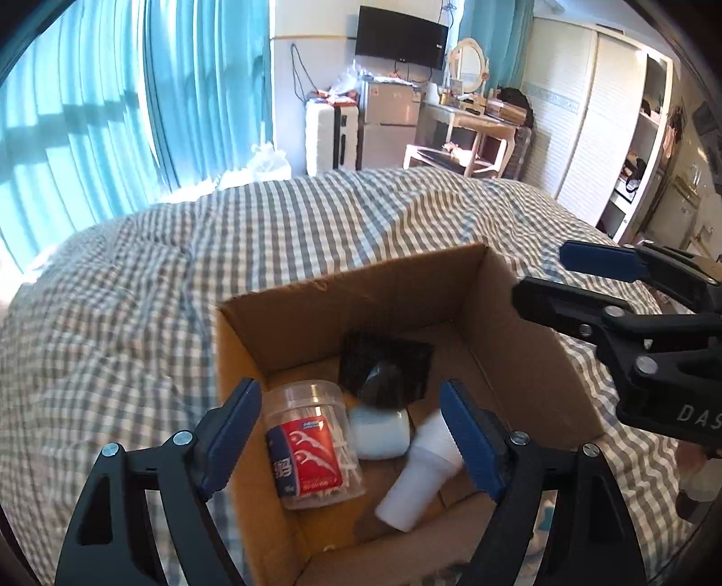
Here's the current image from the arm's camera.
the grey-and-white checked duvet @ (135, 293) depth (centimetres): 28
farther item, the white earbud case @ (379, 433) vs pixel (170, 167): pixel (170, 167)
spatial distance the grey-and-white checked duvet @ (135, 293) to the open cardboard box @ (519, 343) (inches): 17
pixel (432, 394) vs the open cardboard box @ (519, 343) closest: open cardboard box @ (519, 343)
